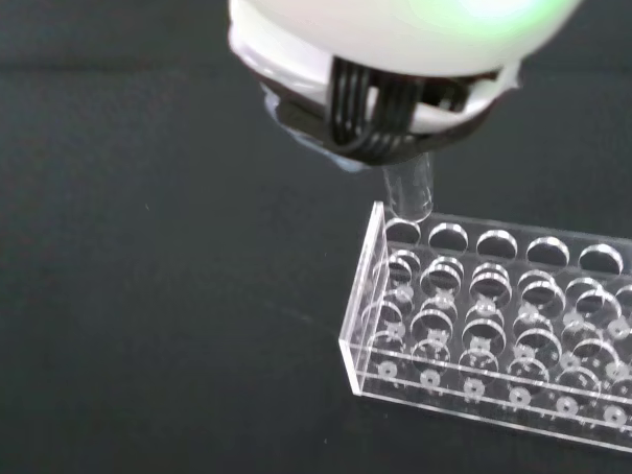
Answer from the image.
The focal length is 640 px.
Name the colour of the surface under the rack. Black
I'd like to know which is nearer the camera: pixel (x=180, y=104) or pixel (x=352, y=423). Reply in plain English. The closer one is pixel (x=352, y=423).
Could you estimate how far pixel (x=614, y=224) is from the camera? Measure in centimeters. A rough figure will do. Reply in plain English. Somewhere near 39 cm.
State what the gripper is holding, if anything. The gripper is holding a clear tube.
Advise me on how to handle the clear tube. Grip it gently and keep it upright, as it could crack or slip.
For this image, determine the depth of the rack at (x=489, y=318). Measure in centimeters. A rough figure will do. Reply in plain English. Depth: 37 cm.
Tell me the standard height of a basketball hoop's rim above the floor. 10 feet (about 3.05 metres)
